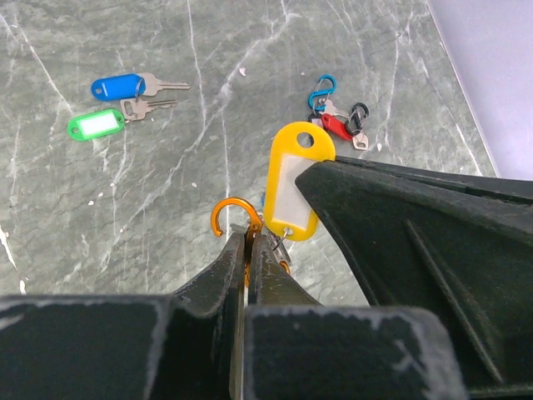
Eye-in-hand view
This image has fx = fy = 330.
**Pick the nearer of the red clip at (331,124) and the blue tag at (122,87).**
The blue tag is closer.

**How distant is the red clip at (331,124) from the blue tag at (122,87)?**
About 23 centimeters, straight-line.

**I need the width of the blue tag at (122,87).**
roughly 2 centimeters

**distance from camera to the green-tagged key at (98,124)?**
About 30 centimeters from the camera.

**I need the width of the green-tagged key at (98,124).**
Looks like 2 centimeters.

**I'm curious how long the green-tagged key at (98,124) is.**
Maybe 5 centimeters.

